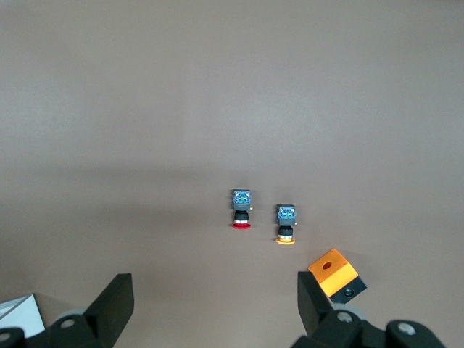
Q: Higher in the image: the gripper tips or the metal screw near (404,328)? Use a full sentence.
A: In the image, the gripper tips appear higher than the metal screw near (404,328).
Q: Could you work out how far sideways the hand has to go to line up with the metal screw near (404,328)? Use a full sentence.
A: The side-to-side move that centers the gripper on the metal screw near (404,328) is 2.7in to the right.
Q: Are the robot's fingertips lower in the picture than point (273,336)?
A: No.
